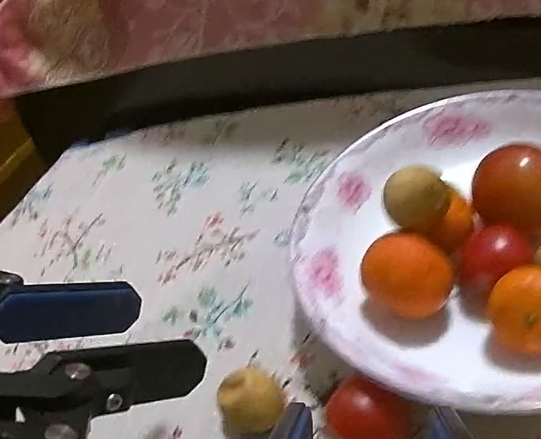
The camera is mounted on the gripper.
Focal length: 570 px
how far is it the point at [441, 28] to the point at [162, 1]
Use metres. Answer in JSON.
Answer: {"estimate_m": 0.198}
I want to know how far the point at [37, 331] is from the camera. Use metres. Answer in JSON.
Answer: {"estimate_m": 0.174}
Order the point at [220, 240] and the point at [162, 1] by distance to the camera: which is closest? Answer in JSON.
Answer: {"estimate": "point at [220, 240]"}
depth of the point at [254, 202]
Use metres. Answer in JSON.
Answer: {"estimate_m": 0.326}
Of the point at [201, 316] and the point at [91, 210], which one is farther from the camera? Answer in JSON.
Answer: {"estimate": "point at [91, 210]"}
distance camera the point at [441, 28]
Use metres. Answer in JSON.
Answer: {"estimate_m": 0.310}
